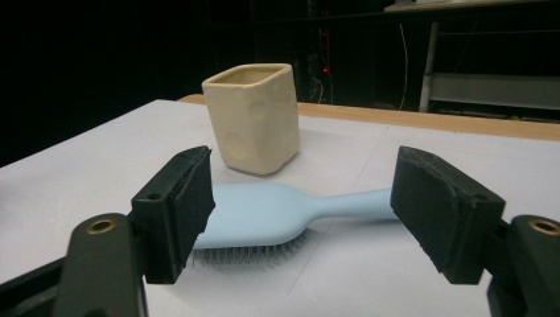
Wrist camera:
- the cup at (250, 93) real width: 9.1 centimeters
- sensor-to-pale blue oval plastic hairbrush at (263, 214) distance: 21.3 centimeters
